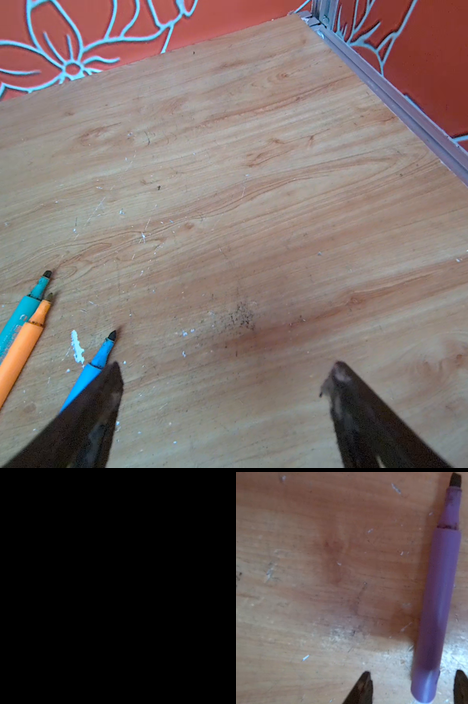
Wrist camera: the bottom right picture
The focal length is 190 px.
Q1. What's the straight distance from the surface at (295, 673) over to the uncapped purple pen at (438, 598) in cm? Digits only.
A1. 10.4

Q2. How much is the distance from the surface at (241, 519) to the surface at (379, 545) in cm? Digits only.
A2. 7.8

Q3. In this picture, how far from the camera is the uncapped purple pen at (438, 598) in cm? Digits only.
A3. 9.2

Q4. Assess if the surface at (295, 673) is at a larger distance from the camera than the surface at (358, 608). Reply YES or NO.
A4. YES

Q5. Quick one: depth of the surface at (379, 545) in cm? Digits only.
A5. 10.7

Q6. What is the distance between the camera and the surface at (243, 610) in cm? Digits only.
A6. 14.1

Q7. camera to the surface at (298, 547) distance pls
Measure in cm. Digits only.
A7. 12.2

